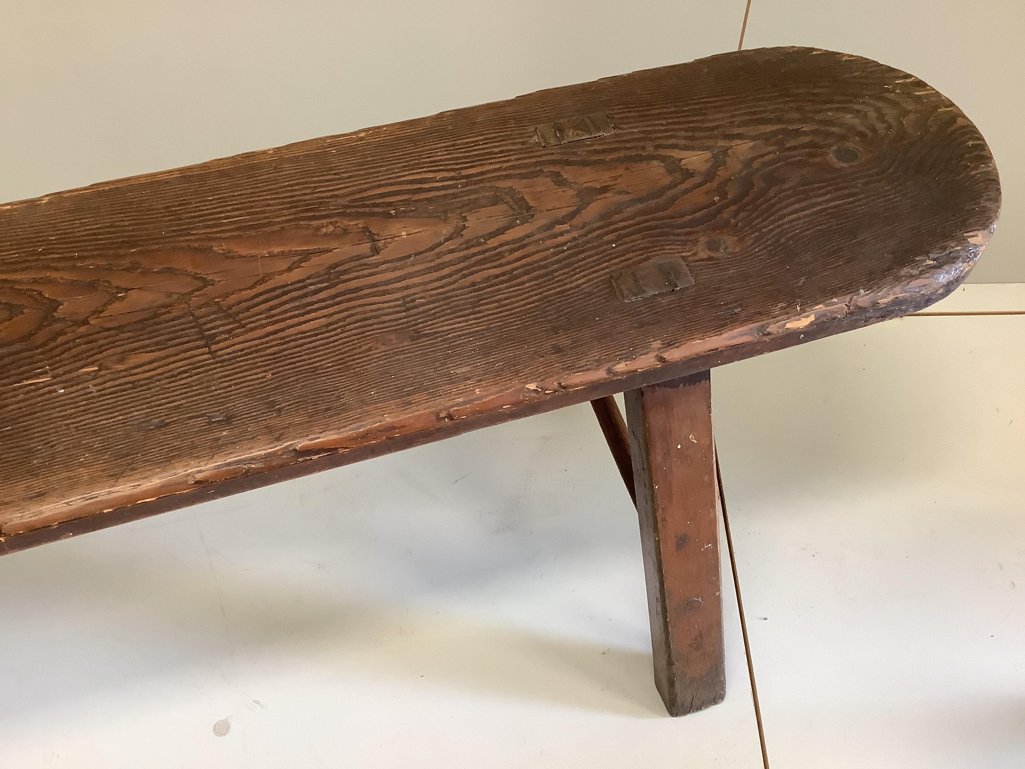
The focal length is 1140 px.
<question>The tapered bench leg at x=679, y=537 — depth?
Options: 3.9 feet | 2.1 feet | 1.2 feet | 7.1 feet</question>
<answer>3.9 feet</answer>
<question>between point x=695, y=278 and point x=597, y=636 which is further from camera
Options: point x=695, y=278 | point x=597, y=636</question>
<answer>point x=597, y=636</answer>
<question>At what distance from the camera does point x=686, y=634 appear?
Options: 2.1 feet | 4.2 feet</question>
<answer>4.2 feet</answer>
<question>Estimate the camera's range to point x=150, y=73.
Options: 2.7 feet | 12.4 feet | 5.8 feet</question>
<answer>5.8 feet</answer>
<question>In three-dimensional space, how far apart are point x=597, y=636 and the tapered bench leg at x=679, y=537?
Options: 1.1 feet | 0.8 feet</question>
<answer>1.1 feet</answer>
